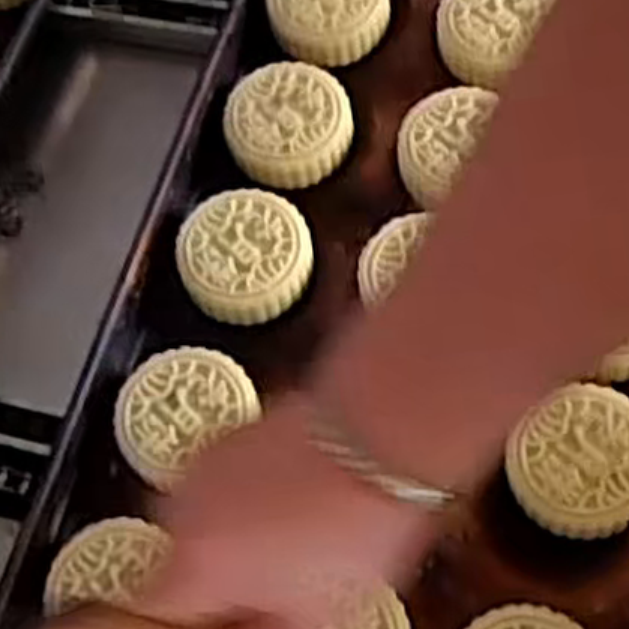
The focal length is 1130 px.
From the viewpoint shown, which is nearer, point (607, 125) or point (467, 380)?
point (607, 125)

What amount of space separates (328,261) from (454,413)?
0.901ft

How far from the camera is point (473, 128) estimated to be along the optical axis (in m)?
0.63

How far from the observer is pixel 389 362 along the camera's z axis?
1.187 ft

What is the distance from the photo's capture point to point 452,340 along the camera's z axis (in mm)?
354

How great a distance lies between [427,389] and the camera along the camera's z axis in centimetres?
36.0

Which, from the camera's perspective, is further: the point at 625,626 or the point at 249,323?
the point at 249,323

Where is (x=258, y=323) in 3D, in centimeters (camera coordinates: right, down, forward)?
(-3.0, 0.5, 61.4)

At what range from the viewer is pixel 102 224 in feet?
2.21

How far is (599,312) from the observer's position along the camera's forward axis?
1.127 ft

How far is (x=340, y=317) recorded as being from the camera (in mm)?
625

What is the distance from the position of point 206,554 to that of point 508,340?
117mm

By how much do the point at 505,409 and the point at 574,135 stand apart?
91mm

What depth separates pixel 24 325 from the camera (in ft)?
2.13

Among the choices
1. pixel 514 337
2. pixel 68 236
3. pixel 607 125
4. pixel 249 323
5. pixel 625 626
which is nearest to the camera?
pixel 607 125

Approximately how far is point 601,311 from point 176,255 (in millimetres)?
315

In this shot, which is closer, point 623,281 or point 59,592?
point 623,281

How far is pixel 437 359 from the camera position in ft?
1.17

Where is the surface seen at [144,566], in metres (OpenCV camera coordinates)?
(-0.080, 0.119, 0.531)

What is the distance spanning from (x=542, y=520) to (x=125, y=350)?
0.23 metres

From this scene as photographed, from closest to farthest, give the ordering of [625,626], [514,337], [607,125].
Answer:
1. [607,125]
2. [514,337]
3. [625,626]

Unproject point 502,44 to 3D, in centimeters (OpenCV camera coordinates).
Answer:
(10.7, -15.3, 65.2)

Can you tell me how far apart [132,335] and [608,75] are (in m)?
0.35
